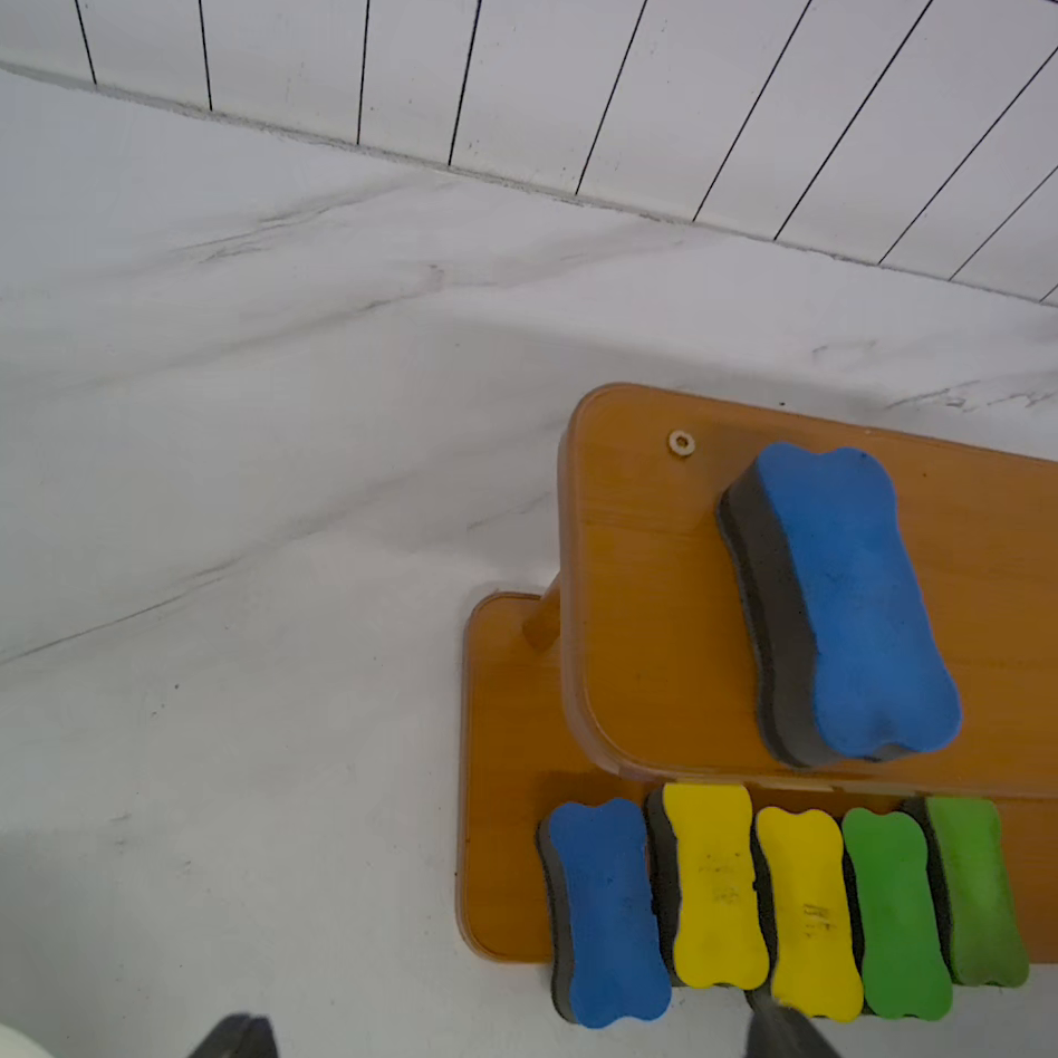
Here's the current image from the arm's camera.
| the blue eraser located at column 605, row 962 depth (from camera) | 25.6cm. |
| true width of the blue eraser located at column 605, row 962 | 3.6cm. |
